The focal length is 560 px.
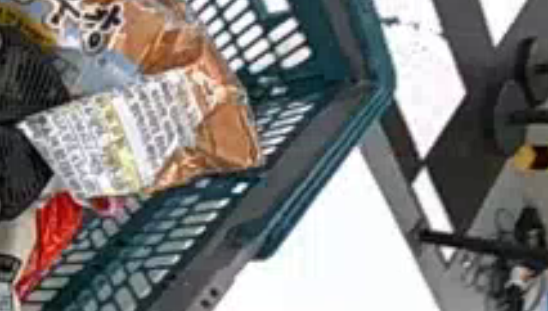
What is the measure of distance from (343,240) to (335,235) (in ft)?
0.042

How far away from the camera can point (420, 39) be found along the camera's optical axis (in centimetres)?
198.4

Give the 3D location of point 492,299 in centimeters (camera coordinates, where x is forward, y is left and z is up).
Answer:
(249.1, -93.3, -61.5)

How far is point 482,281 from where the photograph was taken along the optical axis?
2407mm

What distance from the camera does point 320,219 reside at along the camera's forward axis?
50.1cm

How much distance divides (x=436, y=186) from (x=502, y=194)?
0.562 metres

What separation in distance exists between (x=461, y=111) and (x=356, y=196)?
1814 millimetres

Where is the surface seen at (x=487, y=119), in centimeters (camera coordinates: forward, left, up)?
(237.9, -88.5, 15.4)

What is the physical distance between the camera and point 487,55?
2.353 meters

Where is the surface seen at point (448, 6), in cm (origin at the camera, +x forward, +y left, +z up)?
(211.4, -65.5, 56.4)

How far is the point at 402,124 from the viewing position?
1933 millimetres

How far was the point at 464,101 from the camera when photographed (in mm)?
2232

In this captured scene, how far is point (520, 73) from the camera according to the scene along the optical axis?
257.7 cm

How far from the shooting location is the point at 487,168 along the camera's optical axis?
94.43 inches

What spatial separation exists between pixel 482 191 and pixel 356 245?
78.40 inches

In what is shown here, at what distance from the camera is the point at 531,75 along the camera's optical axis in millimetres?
2593
